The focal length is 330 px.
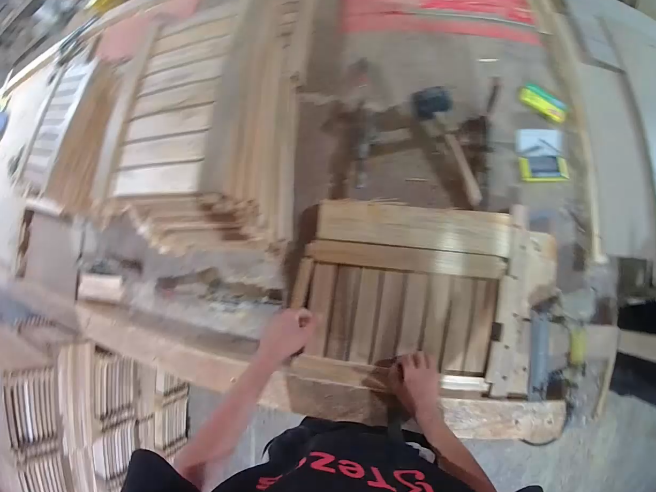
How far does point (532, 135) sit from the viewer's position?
654 mm

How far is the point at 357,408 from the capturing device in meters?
0.652

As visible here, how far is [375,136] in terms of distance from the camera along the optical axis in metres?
0.754

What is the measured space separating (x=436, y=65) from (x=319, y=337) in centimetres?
74.3

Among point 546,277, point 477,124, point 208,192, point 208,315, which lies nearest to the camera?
point 208,192

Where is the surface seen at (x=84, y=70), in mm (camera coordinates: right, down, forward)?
(-719, -546, 691)

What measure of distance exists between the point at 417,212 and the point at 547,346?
41.9cm

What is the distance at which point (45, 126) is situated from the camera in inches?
27.68

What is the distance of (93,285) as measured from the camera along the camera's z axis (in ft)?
2.872

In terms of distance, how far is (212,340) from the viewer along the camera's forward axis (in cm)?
78.2

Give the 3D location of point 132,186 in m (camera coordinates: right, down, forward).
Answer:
(-0.322, -0.101, 0.472)

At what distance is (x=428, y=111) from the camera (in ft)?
2.367

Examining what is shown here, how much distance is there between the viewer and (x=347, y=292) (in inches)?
28.42

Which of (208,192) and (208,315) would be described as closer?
(208,192)

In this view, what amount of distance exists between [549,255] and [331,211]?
0.505m

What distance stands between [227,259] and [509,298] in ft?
2.262

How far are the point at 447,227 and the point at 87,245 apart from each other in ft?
3.785

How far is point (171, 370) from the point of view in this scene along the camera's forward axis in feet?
2.535

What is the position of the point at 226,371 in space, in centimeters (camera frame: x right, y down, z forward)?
(-24.6, 31.2, 74.9)

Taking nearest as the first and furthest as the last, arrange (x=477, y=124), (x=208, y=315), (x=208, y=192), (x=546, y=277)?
(x=208, y=192) → (x=546, y=277) → (x=477, y=124) → (x=208, y=315)

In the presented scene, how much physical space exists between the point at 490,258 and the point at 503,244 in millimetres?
45
